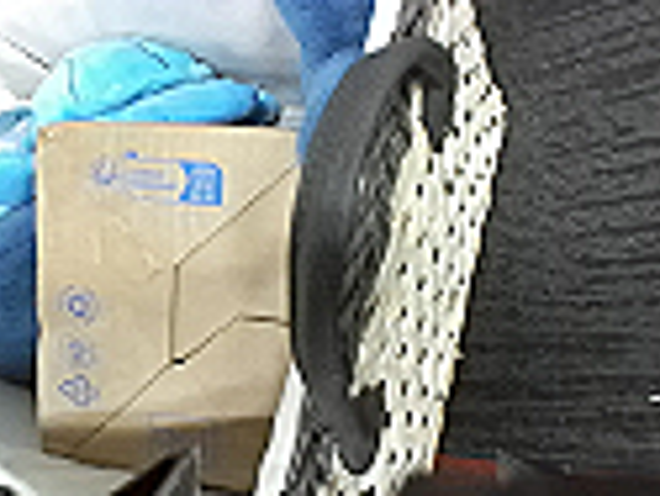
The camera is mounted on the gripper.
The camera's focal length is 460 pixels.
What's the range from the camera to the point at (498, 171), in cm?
Roughly 31.1 cm.
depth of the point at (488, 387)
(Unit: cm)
28.1 cm.
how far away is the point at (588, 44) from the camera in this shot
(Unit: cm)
The depth is 30.9 cm.
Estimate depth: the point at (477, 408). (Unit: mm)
Looks like 280 mm.
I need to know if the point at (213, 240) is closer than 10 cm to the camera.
no
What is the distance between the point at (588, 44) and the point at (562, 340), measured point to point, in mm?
Around 184 mm.
